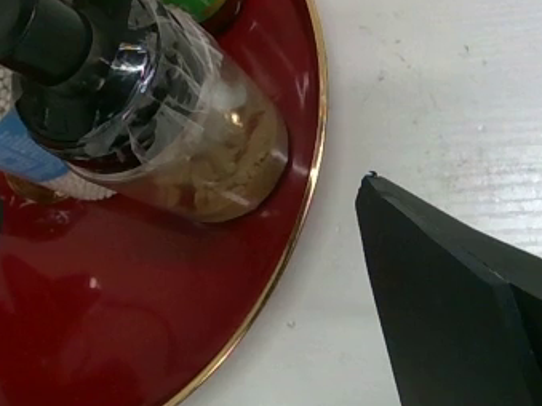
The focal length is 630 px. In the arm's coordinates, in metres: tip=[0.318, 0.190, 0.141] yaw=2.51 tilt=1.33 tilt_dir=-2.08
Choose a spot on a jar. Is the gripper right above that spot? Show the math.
Jar: at (128, 91)
Going straight down, the gripper lands at: (326, 276)
Offset right in the image ≈ -0.020 m
Offset up in the image ≈ 0.035 m
Image right, in the arm's axes = (cos(yaw), sin(yaw)) = (cos(2.51), sin(2.51)) = (-0.807, 0.590)
Image up, in the arm's axes = (-sin(yaw), cos(yaw)) = (-0.590, -0.807)
Move = offset right * image right + offset up * image up = -0.020 * (-0.807, 0.590) + 0.035 * (-0.590, -0.807) = (-0.005, -0.040) m
Target = tip + move = (0.318, 0.190) + (-0.005, -0.040) = (0.313, 0.150) m
Distance to move = sqrt((-0.005)^2 + (-0.040)^2) = 0.040 m
Lined up (within 0.02 m)? 0.040 >= 0.02, so no
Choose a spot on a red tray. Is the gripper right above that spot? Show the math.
Red tray: at (119, 301)
Going straight down, the gripper lands at: (326, 276)
Offset right in the image ≈ -0.093 m
Offset up in the image ≈ -0.003 m
Image right, in the arm's axes = (cos(yaw), sin(yaw)) = (cos(2.51), sin(2.51)) = (-0.807, 0.590)
Image up, in the arm's axes = (-sin(yaw), cos(yaw)) = (-0.590, -0.807)
Move = offset right * image right + offset up * image up = -0.093 * (-0.807, 0.590) + (-0.003) * (-0.590, -0.807) = (0.077, -0.052) m
Target = tip + move = (0.318, 0.190) + (0.077, -0.052) = (0.395, 0.138) m
Distance to move = sqrt(0.077^2 + (-0.052)^2) = 0.093 m
Lined up (within 0.02 m)? 0.093 >= 0.02, so no
